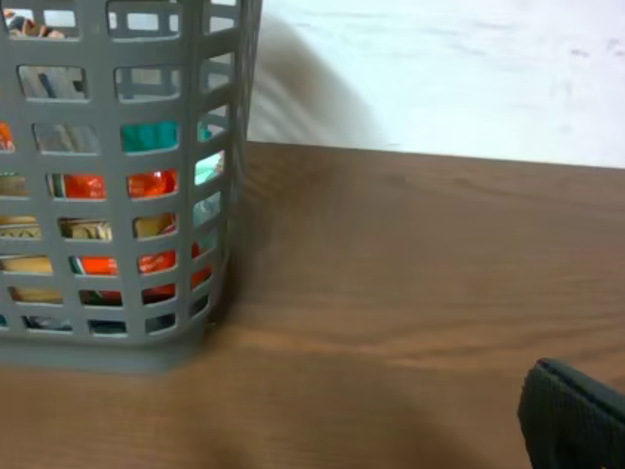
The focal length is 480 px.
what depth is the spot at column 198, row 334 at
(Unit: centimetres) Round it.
31 cm.
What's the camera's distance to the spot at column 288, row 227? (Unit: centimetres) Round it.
45 cm.
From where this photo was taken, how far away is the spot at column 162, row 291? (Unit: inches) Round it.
10 in.
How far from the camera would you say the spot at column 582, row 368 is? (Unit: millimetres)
335 mm.
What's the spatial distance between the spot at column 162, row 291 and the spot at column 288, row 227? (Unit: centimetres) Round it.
21 cm.
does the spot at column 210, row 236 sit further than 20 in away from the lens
No.
